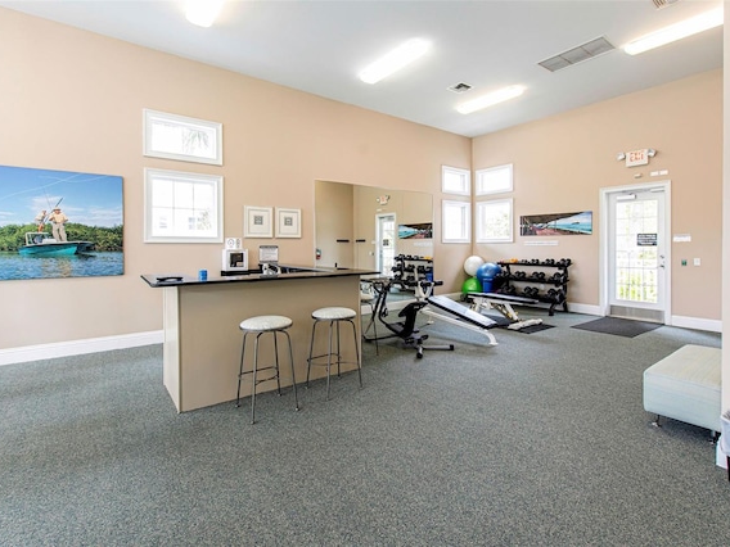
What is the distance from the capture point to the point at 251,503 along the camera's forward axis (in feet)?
6.50

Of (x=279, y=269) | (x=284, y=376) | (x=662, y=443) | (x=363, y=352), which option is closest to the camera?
(x=662, y=443)

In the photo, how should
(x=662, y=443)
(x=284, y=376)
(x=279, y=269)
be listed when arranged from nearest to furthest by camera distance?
(x=662, y=443), (x=284, y=376), (x=279, y=269)

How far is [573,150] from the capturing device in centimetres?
717

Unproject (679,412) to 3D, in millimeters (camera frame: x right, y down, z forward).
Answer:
(2173, 963, 2538)

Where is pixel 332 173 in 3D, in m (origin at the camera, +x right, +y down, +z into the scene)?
(-0.58, -1.79, 6.76)

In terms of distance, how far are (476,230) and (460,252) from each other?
673mm

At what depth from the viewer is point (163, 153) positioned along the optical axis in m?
5.15

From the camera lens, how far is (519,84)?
19.8 feet

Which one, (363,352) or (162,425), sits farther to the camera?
(363,352)

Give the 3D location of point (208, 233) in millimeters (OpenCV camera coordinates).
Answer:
(-2286, -595, 5575)

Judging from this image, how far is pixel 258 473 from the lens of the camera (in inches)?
88.4

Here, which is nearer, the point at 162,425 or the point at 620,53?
the point at 162,425

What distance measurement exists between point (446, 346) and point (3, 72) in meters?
6.03

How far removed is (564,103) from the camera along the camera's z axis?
681 cm

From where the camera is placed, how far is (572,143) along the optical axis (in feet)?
23.5

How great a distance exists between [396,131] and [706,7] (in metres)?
4.75

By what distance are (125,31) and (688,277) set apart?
8744mm

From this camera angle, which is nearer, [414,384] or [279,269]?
[414,384]

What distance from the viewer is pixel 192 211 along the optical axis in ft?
17.9

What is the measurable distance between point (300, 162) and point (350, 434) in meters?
4.87

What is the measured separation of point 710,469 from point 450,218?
22.8 ft

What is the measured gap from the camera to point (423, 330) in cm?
590
